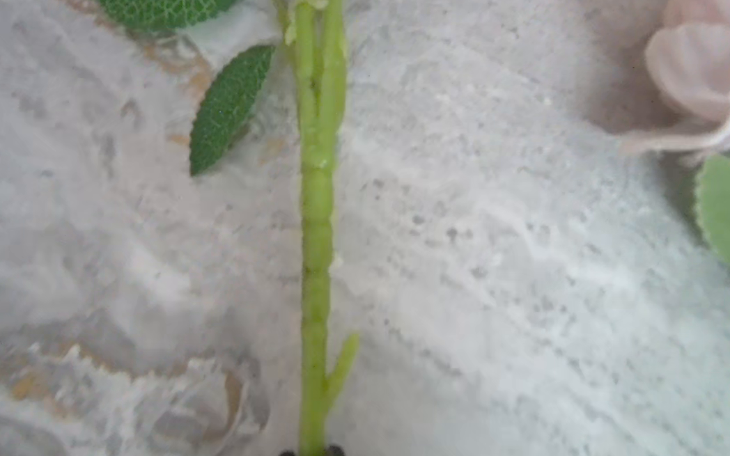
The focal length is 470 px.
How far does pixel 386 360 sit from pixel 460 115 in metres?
0.06

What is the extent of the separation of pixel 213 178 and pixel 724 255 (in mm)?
115

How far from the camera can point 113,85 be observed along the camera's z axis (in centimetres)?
10.7

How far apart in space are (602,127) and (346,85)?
0.209ft

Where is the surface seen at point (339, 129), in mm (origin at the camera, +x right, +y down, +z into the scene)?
(-7, -22, 113)

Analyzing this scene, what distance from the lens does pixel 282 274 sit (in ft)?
0.35

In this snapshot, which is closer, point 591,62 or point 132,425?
point 132,425

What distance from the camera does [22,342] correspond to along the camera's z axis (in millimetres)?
97

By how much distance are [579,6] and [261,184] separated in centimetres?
9.1

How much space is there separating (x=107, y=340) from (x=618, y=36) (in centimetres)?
14.1

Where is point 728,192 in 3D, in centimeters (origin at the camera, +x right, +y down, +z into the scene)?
(7.4, -0.7, 10.6)

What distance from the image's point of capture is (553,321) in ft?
0.37

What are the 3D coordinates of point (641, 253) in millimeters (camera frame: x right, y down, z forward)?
(63, 5, 118)

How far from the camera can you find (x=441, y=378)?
0.355 feet

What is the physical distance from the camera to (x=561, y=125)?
0.12m

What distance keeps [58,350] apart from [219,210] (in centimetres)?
4.6

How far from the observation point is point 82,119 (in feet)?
0.34

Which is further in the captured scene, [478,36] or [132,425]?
[478,36]

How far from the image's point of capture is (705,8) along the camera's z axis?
0.301ft

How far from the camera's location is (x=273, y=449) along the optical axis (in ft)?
0.33
